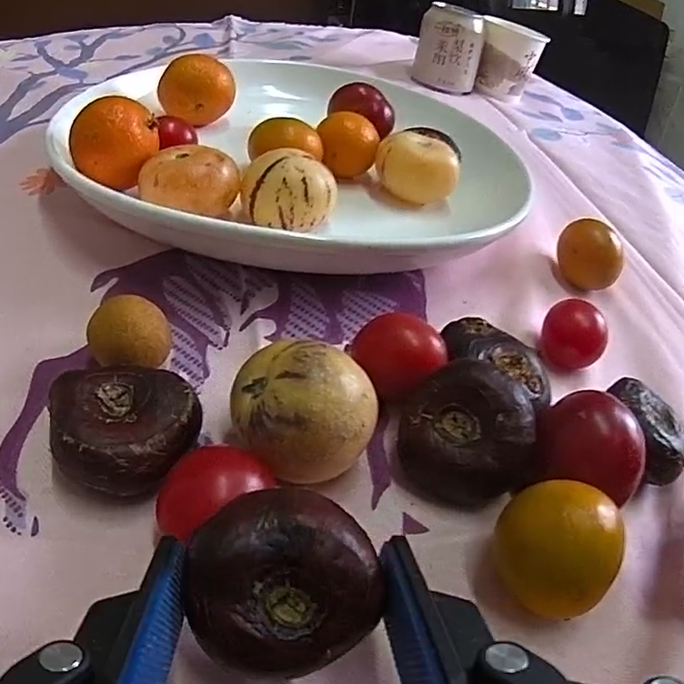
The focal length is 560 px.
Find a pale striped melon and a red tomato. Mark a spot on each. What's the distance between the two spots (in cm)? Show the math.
Pale striped melon: at (304, 412), depth ≈ 13.8 cm
Red tomato: at (213, 485), depth ≈ 13.1 cm
Offset across the image ≈ 2.8 cm
Depth offset = 13.8 - 13.1 = 0.7 cm
Total distance = √(offset across the image² + depth offset²) = √(2.8² + 0.7²) = 2.9 cm
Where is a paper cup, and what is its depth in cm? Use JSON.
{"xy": [513, 55], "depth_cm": 44.0}
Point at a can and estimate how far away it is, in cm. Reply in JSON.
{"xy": [449, 45], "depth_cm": 43.6}
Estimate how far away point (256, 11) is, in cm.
99.1
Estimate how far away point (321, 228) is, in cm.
24.2
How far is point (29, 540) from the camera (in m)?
0.138
